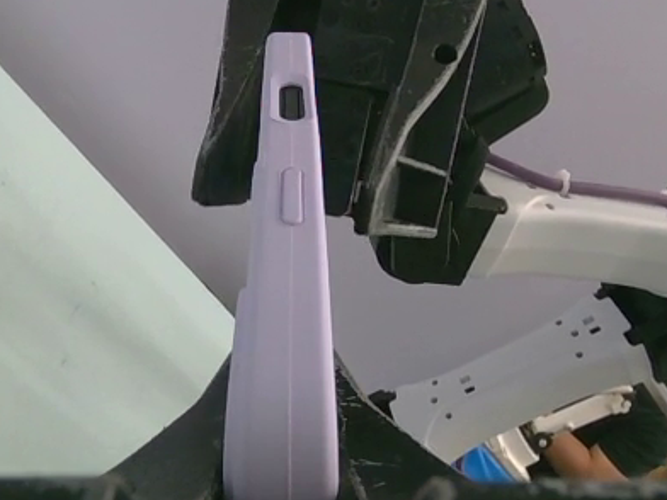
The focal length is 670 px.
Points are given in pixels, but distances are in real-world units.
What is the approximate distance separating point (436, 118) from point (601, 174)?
0.606 meters

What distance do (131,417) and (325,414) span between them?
1.503 feet

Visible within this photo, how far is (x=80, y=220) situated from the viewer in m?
0.601

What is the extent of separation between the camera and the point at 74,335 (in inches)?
19.50

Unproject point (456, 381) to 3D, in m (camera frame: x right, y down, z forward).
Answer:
(0.101, 0.108, 0.548)

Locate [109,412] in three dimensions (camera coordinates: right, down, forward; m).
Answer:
(-0.166, 0.121, 0.480)

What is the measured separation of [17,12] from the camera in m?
0.680

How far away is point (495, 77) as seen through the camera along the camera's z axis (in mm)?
339

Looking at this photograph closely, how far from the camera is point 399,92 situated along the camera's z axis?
0.217m

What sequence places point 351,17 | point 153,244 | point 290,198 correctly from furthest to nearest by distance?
point 153,244, point 351,17, point 290,198

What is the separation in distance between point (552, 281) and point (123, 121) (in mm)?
570

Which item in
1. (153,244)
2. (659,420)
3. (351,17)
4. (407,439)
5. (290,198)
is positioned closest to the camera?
(407,439)

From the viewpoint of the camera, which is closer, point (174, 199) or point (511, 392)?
point (511, 392)

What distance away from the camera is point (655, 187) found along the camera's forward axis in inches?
31.53

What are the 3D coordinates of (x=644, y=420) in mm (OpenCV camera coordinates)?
(731, 404, 1590)

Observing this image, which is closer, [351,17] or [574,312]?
[351,17]

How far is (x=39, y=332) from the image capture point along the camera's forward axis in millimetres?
463

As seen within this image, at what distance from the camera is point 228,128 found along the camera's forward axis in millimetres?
197

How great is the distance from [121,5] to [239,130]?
0.569m

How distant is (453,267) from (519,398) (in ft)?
0.586

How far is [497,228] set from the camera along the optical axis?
386 mm

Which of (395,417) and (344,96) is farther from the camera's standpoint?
(395,417)

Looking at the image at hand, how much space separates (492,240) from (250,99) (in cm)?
22.2
